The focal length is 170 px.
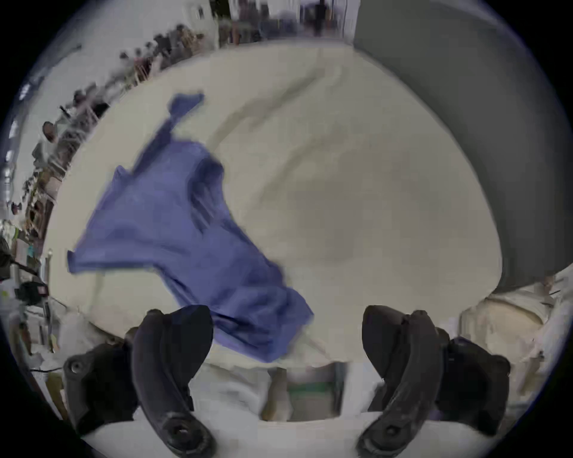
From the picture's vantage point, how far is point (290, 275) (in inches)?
9.59

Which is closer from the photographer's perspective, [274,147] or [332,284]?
[332,284]

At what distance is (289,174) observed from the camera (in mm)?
284

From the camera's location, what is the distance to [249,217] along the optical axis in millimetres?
256

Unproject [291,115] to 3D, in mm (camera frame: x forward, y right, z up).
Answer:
(347, 12, 272)

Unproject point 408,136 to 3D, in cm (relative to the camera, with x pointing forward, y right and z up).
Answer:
(33.1, 32.6, 24.8)

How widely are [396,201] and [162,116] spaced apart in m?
0.73

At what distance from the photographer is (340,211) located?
0.859 ft

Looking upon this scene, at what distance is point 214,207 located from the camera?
0.26 meters

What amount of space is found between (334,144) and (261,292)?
0.31 m

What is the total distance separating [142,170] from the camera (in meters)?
0.30

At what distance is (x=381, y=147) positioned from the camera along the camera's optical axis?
1.033 ft

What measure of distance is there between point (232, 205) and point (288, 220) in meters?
0.09

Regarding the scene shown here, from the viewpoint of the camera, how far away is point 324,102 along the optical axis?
374 millimetres

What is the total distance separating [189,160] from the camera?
295 millimetres

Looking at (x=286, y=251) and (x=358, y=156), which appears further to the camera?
(x=358, y=156)

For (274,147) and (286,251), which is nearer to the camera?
(286,251)

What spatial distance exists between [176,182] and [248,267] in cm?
21.7

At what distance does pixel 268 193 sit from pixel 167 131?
38.8 cm

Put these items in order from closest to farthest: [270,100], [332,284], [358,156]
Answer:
1. [332,284]
2. [358,156]
3. [270,100]

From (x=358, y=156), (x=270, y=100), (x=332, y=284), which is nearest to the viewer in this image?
(x=332, y=284)

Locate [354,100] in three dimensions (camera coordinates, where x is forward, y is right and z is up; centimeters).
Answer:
(38.0, 20.3, 38.2)

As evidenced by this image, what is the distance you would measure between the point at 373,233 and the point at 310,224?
4.40 inches
